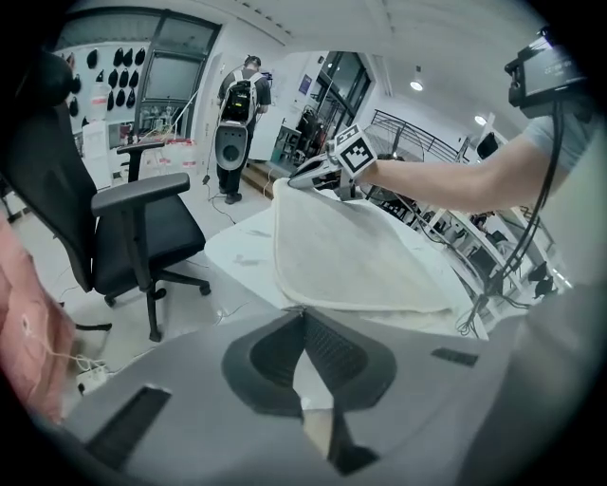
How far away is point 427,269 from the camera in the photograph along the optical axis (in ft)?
1.092

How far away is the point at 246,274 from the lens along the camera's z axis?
0.432 feet

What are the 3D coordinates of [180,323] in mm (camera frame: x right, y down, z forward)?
(-661, 451, 567)

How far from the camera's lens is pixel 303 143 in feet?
11.484

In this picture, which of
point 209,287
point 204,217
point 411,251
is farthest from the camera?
point 204,217

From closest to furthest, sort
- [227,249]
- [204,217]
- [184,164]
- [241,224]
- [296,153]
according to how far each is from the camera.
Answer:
[227,249], [241,224], [204,217], [184,164], [296,153]

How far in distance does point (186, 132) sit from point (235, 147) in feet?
5.402

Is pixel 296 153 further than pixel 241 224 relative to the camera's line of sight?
Yes

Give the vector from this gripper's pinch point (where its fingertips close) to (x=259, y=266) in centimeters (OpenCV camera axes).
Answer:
(-5.5, -2.5, 4.0)

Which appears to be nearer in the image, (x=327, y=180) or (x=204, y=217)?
(x=327, y=180)

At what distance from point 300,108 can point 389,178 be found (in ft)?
12.846

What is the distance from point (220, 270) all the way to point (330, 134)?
607.7 cm

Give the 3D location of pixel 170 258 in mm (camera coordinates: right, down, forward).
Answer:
(-472, 67, 399)

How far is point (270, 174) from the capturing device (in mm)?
2283

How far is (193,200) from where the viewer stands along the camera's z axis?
134.0cm

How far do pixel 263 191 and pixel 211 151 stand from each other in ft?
3.523

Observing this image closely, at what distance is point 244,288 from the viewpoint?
0.132 meters

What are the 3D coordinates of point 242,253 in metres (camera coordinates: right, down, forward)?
(-0.067, 0.015, 0.149)

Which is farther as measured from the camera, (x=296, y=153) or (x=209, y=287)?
(x=296, y=153)

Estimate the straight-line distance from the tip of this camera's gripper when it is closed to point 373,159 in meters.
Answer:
0.277

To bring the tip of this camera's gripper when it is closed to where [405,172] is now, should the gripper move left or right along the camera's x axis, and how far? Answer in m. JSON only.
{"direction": "right", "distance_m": 0.219}

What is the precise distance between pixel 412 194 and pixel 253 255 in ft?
1.160

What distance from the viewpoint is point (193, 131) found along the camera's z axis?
1657mm

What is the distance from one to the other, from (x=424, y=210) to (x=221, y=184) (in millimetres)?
2545

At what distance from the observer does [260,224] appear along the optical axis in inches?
7.92

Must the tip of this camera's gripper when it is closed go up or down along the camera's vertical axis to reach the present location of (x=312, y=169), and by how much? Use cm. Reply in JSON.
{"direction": "up", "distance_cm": 22.7}

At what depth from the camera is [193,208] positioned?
1250 millimetres
